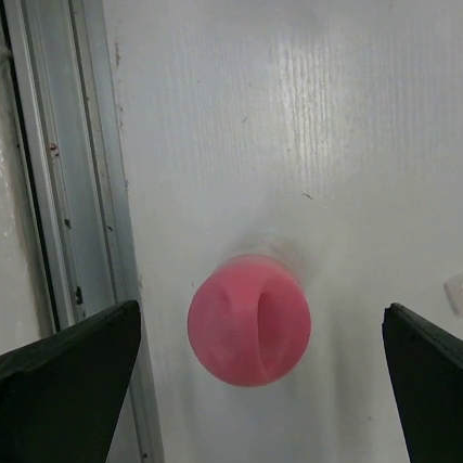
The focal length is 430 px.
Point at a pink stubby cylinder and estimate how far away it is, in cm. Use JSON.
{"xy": [248, 317], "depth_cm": 13.0}
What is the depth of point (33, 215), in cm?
27.1
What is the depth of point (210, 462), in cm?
27.8
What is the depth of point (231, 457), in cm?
27.7
